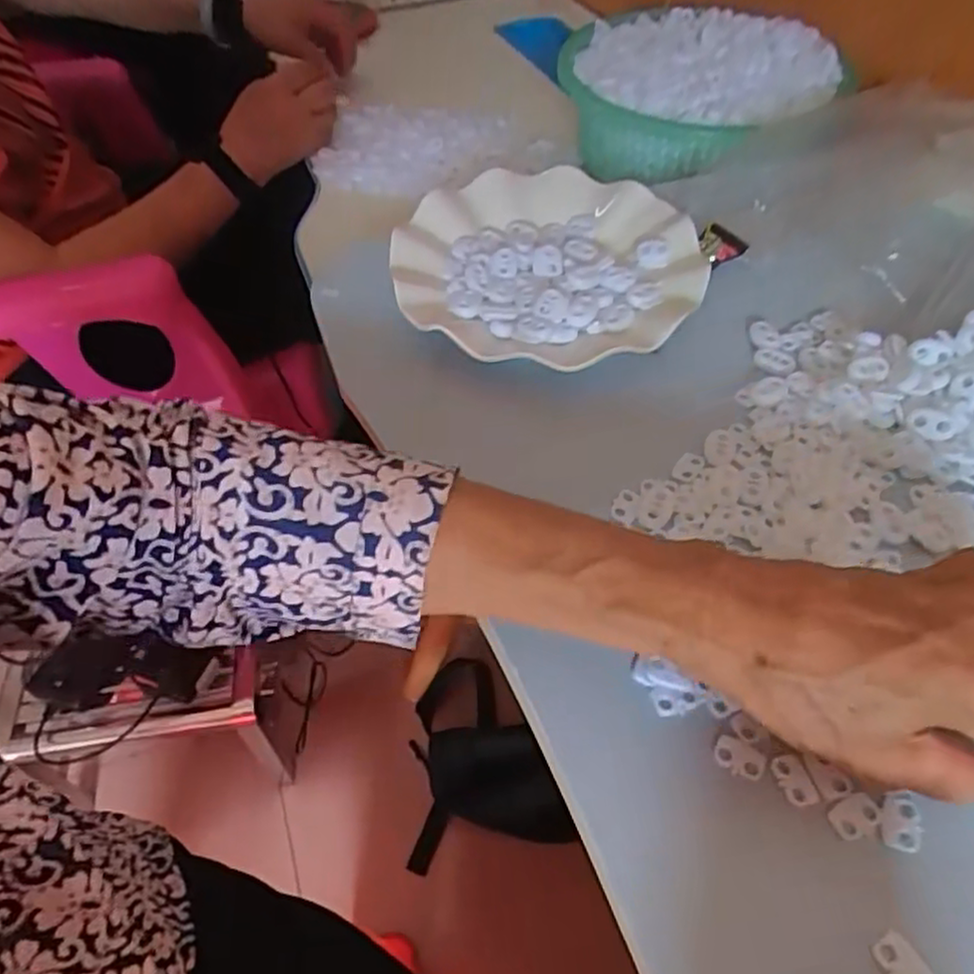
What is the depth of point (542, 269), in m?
0.421
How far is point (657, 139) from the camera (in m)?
0.561
